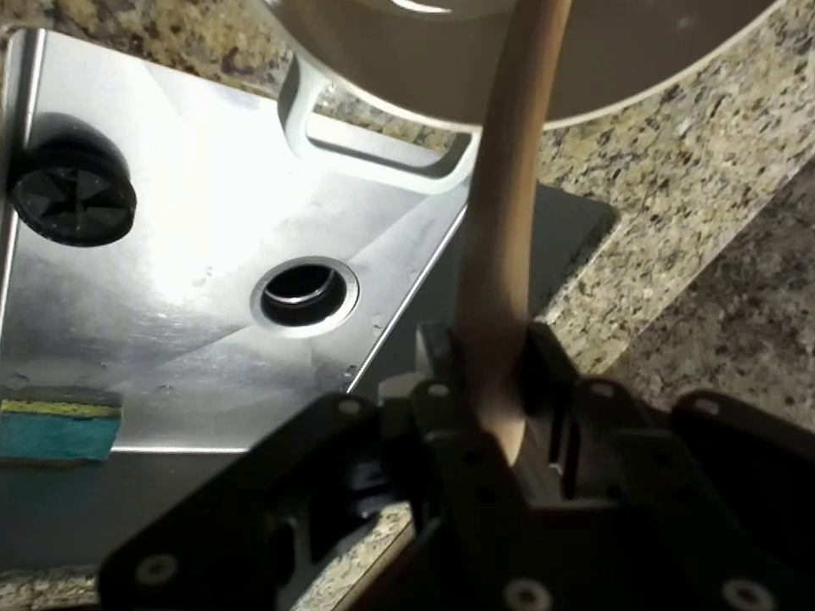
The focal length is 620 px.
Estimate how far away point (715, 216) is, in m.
0.485
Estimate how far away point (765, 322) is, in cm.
48.1
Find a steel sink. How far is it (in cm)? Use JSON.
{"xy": [194, 247], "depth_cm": 56.1}
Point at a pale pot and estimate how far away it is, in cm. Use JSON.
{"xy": [619, 77], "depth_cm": 24.9}
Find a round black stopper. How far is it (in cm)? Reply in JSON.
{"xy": [74, 199], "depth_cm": 46.9}
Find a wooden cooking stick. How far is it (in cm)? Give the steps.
Pixel: (505, 187)
Edge pixels: (466, 221), (531, 228)
Span in pixels = √((531 − 466)² + (228 − 221)²) = 65 px
Real span ≈ 1.8 cm
Depth = focal length × real span ÷ span in pixels = 620 × 1.8 ÷ 65 = 17.2 cm
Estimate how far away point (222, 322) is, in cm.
64.2
